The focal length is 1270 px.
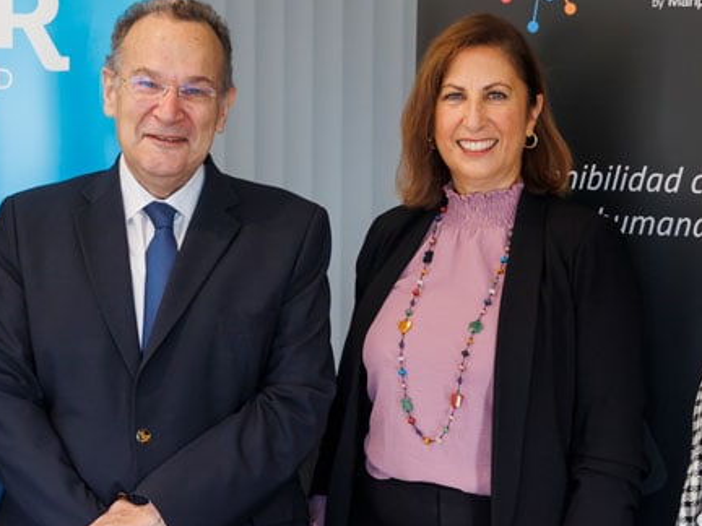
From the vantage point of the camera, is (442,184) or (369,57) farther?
(369,57)

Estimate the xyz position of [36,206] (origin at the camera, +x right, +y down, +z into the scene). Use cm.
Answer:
(-52, -9, 211)

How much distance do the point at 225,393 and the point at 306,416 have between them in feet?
0.44

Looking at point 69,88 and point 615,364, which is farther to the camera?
point 69,88

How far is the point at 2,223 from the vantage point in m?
2.12

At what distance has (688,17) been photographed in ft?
9.38

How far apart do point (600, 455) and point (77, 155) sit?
4.32ft

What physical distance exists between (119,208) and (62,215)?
96 millimetres

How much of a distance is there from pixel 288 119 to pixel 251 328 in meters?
2.08

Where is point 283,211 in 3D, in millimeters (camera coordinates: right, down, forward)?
(-114, -86, 2146)

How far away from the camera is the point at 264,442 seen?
1.97m

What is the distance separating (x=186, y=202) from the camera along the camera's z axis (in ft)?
6.99

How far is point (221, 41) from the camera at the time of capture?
2148 mm

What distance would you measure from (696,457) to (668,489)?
2.17 feet

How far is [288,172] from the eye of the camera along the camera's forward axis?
4043 mm

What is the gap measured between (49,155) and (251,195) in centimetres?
76

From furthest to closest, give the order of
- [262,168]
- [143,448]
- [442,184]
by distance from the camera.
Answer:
[262,168]
[442,184]
[143,448]

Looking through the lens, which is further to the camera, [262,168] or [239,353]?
[262,168]

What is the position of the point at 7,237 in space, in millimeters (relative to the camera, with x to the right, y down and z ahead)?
(-571, -42, 2100)

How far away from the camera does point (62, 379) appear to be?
1999 millimetres

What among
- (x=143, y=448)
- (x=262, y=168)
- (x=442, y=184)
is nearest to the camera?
(x=143, y=448)

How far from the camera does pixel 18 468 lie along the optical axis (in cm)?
194

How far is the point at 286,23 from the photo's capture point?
4.04m
